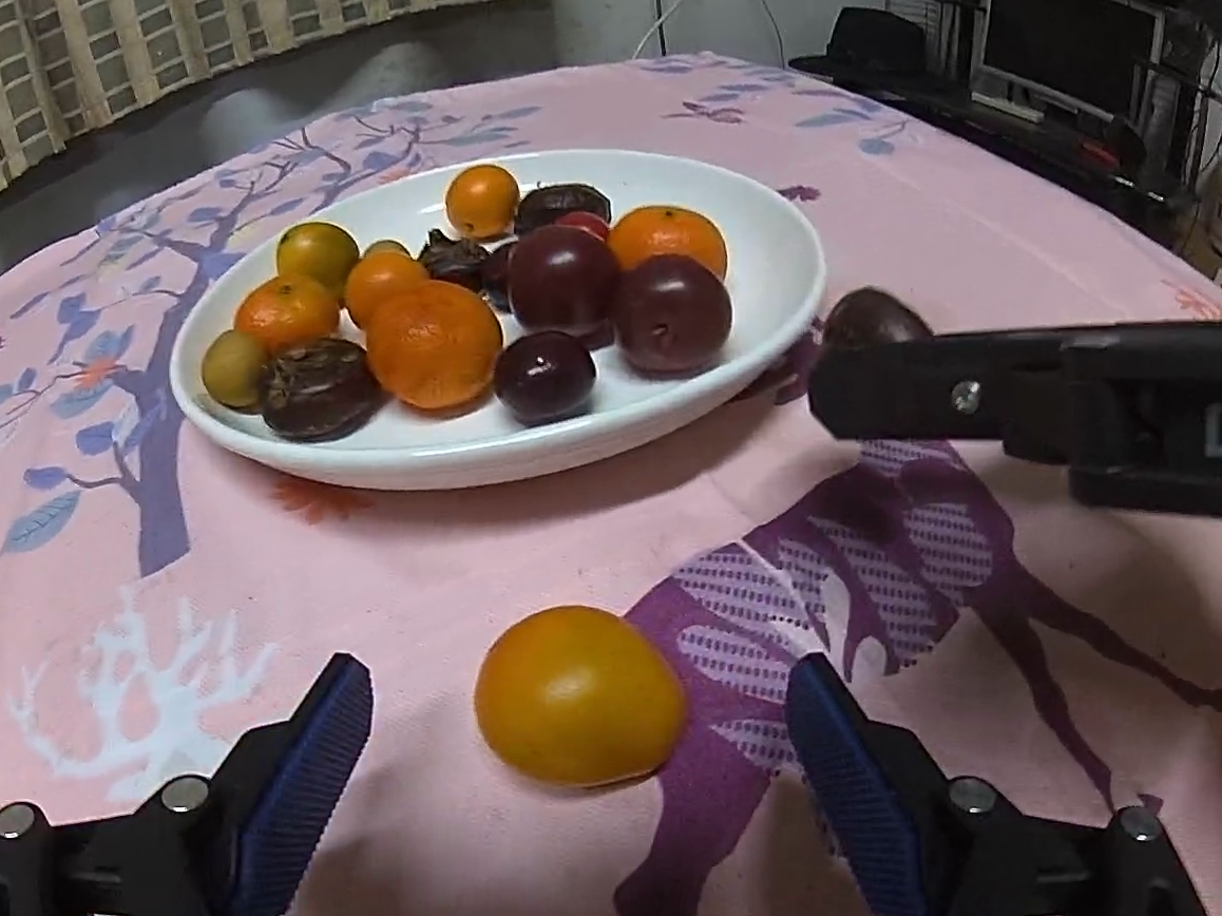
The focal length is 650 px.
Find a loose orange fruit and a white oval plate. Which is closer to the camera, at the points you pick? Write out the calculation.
Loose orange fruit: pixel (577, 695), depth ≈ 11.6 cm
White oval plate: pixel (782, 226), depth ≈ 24.0 cm
Comparison: 11.6 < 24.0
Closer: loose orange fruit
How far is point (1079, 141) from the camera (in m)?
0.697
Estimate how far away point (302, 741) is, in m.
0.083
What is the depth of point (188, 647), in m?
0.158
